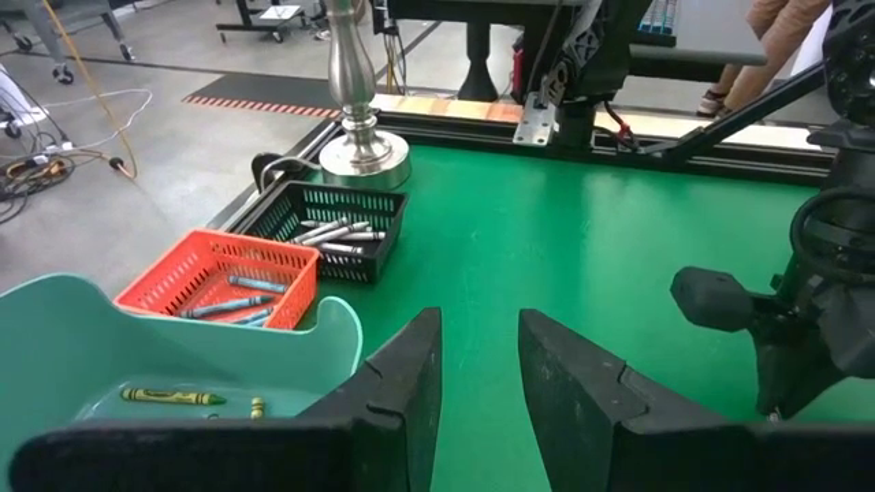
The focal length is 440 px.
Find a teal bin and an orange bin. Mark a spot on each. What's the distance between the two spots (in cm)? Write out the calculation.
Teal bin: pixel (84, 350), depth ≈ 35.3 cm
Orange bin: pixel (183, 284), depth ≈ 44.9 cm
Offset in the image plane ≈ 5.2 cm
Depth offset = 44.9 - 35.3 = 9.6 cm
Straight-line distance = √(offset in the image plane² + depth offset²) = √(5.2² + 9.6²) = 10.9 cm
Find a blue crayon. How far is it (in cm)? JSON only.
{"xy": [244, 302], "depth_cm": 44.3}
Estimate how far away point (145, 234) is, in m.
1.927
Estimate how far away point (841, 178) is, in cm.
27.6
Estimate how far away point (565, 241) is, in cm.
51.1
